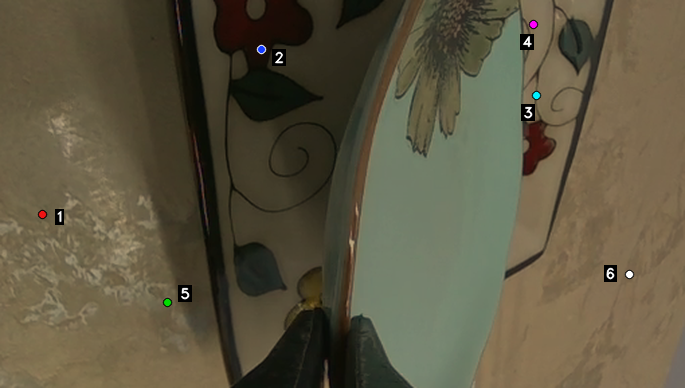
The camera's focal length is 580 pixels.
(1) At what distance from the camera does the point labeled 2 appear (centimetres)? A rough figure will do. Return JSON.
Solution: {"value_cm": 19}
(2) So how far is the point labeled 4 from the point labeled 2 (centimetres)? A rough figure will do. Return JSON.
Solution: {"value_cm": 14}
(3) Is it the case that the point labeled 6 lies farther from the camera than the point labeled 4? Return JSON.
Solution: {"value": true}
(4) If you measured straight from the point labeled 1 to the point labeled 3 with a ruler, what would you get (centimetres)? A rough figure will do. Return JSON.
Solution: {"value_cm": 23}
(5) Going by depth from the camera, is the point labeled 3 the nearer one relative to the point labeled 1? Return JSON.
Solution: {"value": false}
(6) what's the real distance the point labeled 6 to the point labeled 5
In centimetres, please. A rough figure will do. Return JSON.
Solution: {"value_cm": 45}
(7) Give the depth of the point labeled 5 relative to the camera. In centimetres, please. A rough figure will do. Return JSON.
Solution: {"value_cm": 26}
